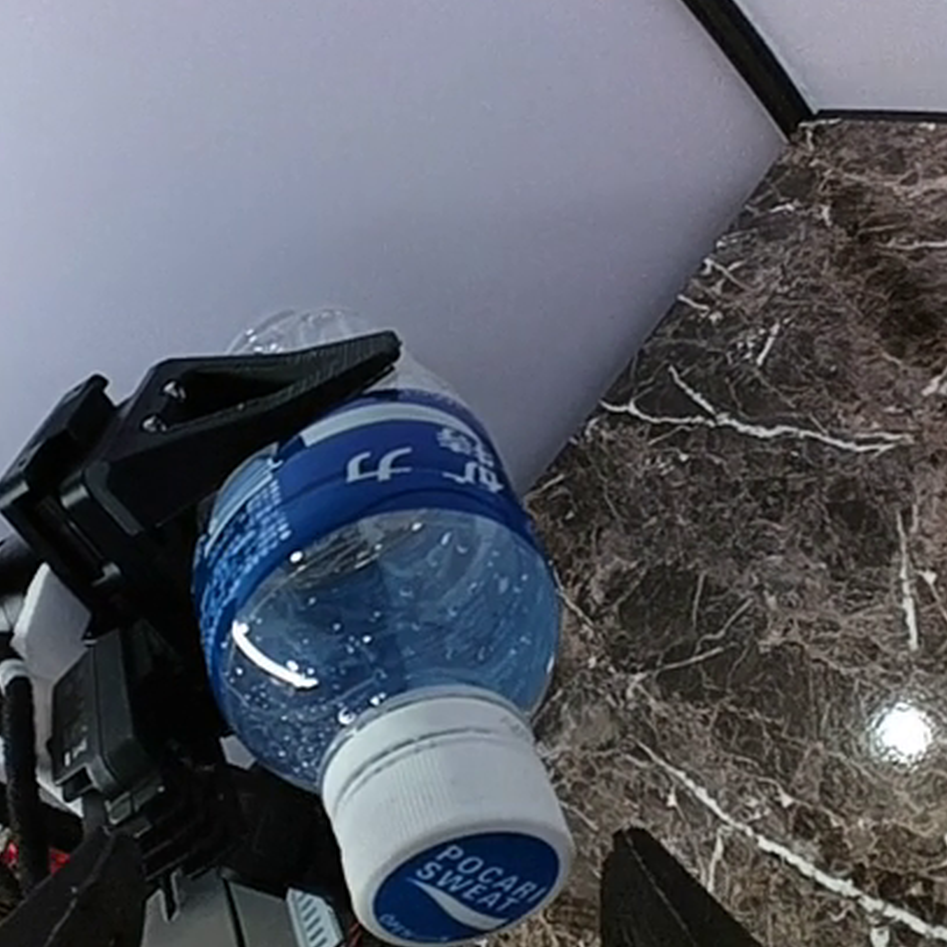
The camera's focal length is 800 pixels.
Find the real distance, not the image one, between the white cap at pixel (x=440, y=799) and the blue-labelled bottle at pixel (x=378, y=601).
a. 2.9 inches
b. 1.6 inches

b. 1.6 inches

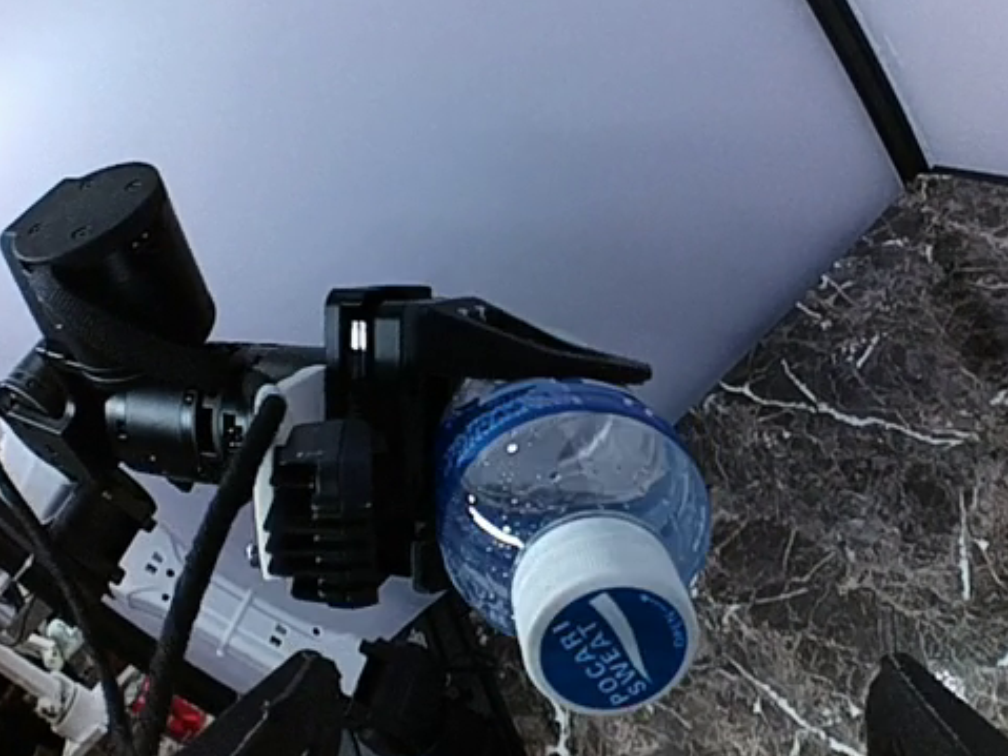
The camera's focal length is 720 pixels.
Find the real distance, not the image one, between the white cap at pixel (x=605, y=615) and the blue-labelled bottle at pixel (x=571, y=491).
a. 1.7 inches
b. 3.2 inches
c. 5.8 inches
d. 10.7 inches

a. 1.7 inches

